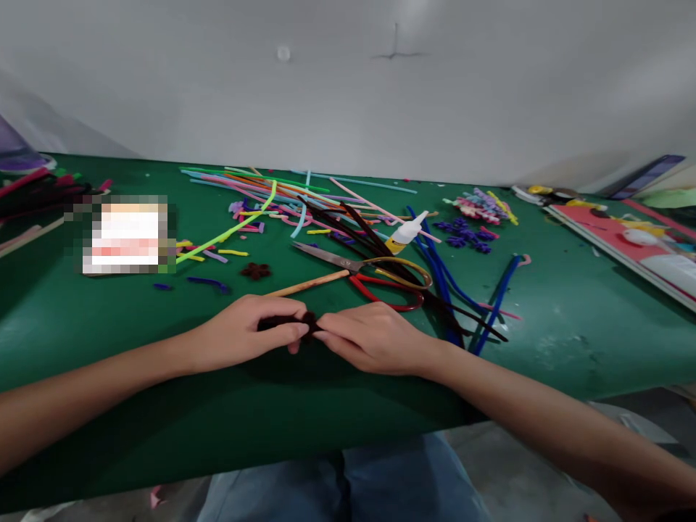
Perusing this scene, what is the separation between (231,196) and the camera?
369mm

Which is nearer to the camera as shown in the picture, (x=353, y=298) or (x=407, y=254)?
(x=353, y=298)

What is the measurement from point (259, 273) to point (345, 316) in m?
0.139

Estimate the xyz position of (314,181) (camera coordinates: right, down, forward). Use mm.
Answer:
(-74, -228, 483)

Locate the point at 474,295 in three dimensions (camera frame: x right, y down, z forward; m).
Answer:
(0.178, 0.066, 0.352)

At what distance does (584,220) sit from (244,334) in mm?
825

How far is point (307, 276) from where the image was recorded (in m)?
0.293

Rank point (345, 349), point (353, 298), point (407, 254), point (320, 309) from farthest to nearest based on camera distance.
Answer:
point (407, 254)
point (353, 298)
point (320, 309)
point (345, 349)

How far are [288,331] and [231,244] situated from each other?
0.674ft

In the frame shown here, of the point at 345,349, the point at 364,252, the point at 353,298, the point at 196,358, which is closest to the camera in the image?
the point at 196,358

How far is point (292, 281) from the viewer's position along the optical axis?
28.4cm

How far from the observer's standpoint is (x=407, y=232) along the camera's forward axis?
1.077ft

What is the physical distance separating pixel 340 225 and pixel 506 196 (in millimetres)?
541

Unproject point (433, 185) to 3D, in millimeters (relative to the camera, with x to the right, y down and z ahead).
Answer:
(215, -257, 617)

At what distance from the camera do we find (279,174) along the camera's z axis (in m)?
0.464

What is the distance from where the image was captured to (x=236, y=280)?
0.851 feet

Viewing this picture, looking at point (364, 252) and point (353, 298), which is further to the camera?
point (364, 252)

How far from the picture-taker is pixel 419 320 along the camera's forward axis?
11.70 inches

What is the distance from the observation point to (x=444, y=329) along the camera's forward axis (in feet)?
0.959

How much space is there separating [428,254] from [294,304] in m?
0.274

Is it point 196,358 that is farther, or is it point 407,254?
point 407,254

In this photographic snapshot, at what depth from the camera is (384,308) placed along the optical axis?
0.218 meters

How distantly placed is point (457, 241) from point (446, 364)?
30.3cm
